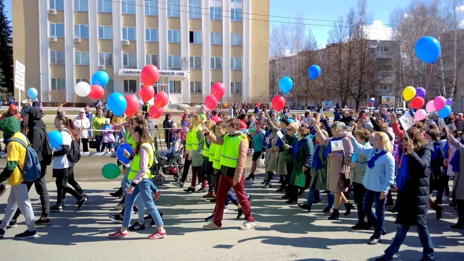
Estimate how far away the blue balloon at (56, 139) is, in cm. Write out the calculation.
Opposite edges: (55, 130), (55, 148)
Actual size ≈ 33.1 cm
Apparent size = 148 - 130 = 18 px
Focal length ≈ 370 px
Distance = focal length · actual size / apparent size = 370 · 33.1 / 18 = 680.4 cm
